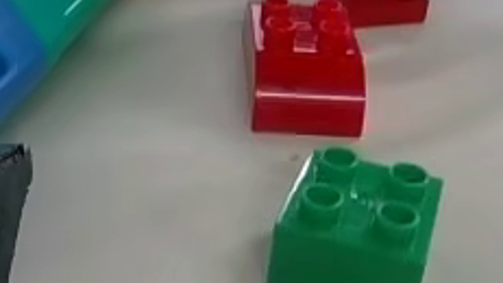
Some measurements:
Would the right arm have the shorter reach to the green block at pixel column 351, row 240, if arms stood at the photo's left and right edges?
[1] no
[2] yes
[2]

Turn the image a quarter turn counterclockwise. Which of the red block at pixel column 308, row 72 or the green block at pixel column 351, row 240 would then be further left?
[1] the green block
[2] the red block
[2]

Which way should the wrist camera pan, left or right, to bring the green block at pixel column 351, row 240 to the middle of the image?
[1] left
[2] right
[2]

